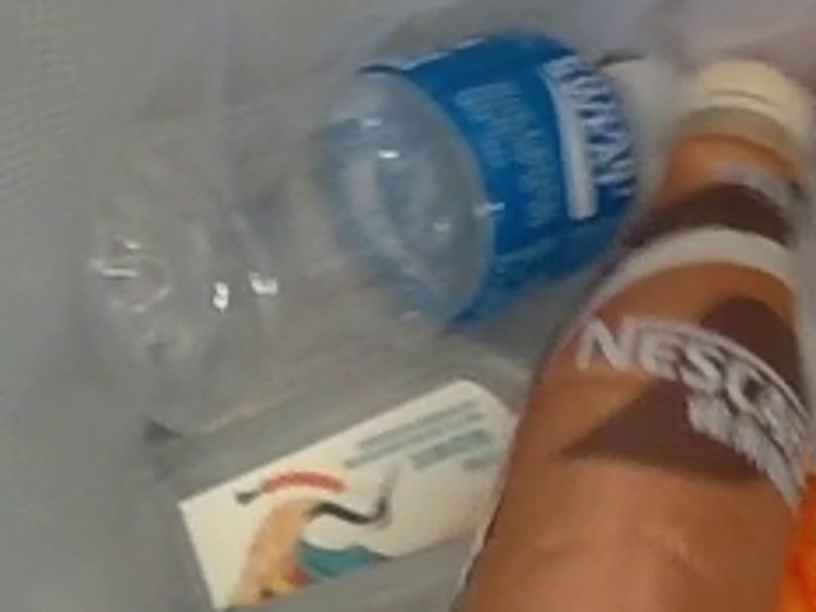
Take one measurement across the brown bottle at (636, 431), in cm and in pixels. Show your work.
True span ≈ 4.8 cm
Endpoints: (527, 411), (806, 462)
Span in pixels = √((806 - 527)² + (462 - 411)²) = 284 px
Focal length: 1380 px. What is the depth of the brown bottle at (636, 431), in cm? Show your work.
Depth = focal length · true span / span in pixels = 1380 · 4.8 / 284 = 23.3 cm
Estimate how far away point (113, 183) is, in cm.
28.2
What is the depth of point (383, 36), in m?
0.29
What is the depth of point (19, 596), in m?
0.25
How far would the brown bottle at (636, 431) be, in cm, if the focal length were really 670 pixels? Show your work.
Depth = focal length · true span / span in pixels = 670 · 4.8 / 284 = 11.3 cm
